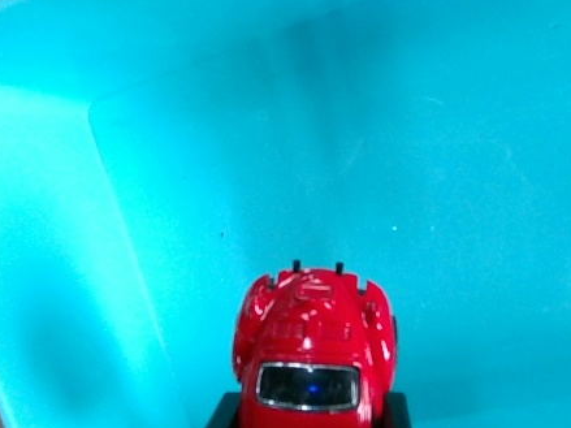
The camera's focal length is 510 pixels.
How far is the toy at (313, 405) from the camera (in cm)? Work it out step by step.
True size ≈ 3.9 cm
Edge pixels: (241, 405), (384, 405)
Apparent size = 384 − 241 = 143 px
Depth = focal length × true size ÷ apparent size = 510 × 3.9 ÷ 143 = 13.9 cm
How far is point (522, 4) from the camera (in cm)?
21.8
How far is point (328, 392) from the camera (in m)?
0.129
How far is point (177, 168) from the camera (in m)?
0.266
